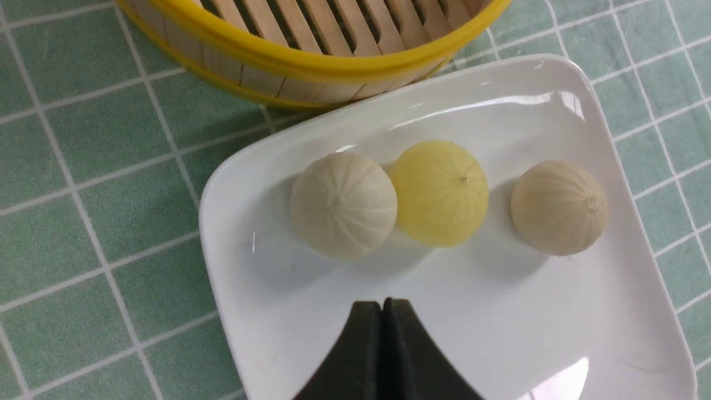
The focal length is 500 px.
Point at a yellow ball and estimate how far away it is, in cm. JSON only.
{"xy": [437, 176], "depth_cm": 23.6}
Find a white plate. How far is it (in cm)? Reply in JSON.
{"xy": [551, 326], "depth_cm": 29.4}
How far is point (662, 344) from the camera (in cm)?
30.5
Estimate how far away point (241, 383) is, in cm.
23.0
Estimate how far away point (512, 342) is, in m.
0.285
